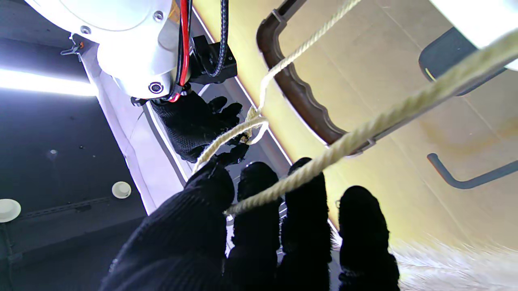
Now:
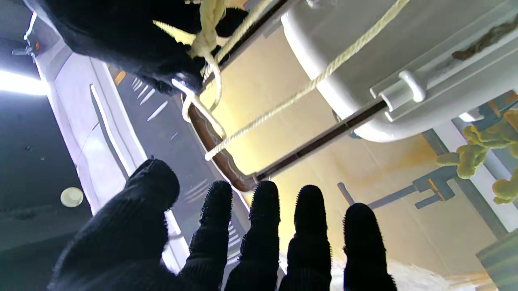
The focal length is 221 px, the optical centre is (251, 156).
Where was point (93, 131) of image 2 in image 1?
[139, 121]
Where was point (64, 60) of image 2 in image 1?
hidden
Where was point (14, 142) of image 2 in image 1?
[69, 142]
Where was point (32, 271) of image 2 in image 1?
[93, 257]
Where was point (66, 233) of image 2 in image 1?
[119, 223]
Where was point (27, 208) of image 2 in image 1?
[85, 201]
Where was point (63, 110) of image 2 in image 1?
[109, 103]
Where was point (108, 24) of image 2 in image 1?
moved
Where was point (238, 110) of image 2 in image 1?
hidden
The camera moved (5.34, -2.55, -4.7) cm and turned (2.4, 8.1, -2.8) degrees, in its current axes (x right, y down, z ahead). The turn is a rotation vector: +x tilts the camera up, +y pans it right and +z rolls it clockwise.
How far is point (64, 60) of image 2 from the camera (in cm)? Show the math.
Match in image 1: hidden, so can't triangulate
Estimated depth ≈ 78.9 cm
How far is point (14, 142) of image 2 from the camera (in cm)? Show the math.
Match in image 1: (69, 142)
Lens distortion: small
Without the rotation = (69, 142) rotated by (-2.4, -8.1, 2.8) degrees = (11, 139)
Parallax in x = 11 - 14 = -3 px, too small to triangulate
Estimated depth ≈ 202.3 cm
